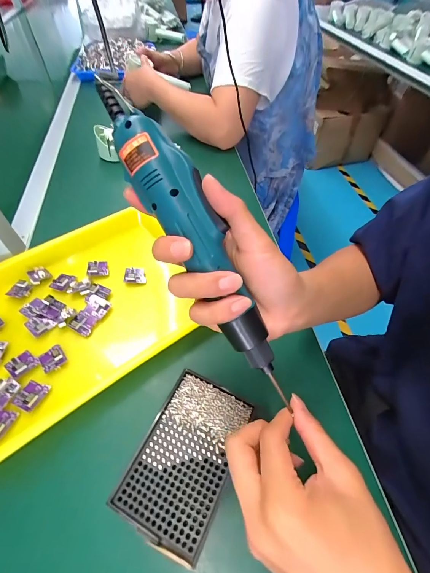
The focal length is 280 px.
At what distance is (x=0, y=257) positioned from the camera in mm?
396

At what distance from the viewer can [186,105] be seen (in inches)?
23.56

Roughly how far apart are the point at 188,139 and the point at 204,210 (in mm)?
538

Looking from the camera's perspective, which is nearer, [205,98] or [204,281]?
[204,281]

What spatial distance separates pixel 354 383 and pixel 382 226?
0.755ft

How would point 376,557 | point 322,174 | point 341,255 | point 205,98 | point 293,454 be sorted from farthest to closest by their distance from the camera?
point 322,174
point 205,98
point 341,255
point 293,454
point 376,557

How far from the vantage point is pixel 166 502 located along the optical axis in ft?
0.811

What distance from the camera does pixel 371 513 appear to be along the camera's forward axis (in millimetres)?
169

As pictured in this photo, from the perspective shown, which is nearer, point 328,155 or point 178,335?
point 178,335

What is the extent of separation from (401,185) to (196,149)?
1.643m

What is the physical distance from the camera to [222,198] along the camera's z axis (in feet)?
0.623

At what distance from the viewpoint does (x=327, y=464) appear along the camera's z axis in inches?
7.43

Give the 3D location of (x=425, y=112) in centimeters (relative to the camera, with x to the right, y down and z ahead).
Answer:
(117.5, -97.3, 155.5)

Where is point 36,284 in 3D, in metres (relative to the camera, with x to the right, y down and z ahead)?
(-0.251, -0.002, 0.391)

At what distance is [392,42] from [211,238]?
156.3 cm

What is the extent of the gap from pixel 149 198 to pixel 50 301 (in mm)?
250

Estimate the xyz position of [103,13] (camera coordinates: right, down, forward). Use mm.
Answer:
(-423, -1035, 1055)

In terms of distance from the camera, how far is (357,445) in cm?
28.5

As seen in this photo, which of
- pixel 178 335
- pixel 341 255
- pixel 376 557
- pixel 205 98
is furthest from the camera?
pixel 205 98

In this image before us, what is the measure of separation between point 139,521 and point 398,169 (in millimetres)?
2134

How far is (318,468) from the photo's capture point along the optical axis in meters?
0.189

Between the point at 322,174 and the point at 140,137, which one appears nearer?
the point at 140,137

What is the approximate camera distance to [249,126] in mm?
716
